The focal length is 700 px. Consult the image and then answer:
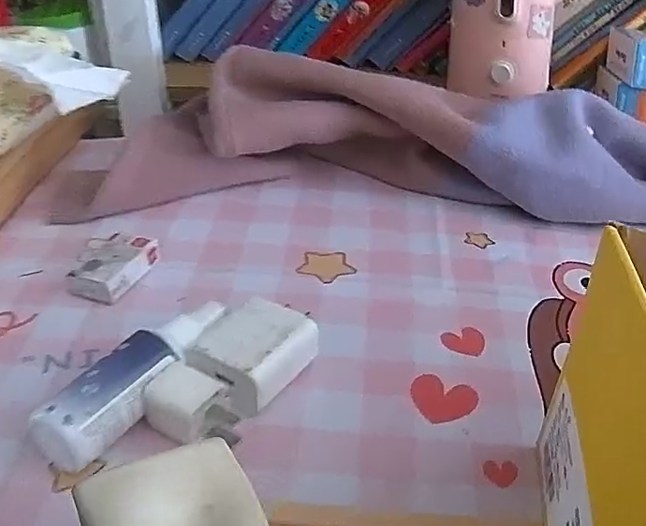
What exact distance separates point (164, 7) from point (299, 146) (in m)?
0.194

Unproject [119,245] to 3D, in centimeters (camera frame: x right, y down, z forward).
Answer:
(-12.2, -1.2, 41.3)

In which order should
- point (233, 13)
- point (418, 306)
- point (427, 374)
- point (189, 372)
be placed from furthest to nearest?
point (233, 13) → point (418, 306) → point (427, 374) → point (189, 372)

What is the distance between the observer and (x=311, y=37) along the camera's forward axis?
0.616 metres

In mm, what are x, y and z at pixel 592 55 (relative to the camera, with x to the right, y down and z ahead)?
(242, -189, 574)

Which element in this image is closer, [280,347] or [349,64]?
[280,347]

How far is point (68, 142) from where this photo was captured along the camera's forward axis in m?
0.571

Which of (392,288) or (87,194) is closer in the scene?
(392,288)

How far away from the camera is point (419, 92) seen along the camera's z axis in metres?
0.478

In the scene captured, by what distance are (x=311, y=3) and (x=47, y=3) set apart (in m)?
0.300

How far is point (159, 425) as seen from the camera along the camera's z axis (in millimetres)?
301

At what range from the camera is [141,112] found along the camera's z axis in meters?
0.580

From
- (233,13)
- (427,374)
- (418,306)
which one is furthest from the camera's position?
(233,13)

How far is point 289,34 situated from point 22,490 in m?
0.473

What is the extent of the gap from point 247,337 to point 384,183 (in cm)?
23.1

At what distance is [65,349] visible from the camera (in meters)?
0.354

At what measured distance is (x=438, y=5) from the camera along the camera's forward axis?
23.16 inches

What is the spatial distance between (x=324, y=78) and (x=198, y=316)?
0.226 metres

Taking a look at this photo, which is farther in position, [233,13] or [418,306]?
[233,13]

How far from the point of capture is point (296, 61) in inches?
19.75

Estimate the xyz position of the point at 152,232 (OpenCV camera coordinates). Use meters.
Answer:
(-0.112, -0.021, 0.455)

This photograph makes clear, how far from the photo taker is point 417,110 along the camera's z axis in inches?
18.60

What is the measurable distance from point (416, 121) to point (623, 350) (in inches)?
11.41
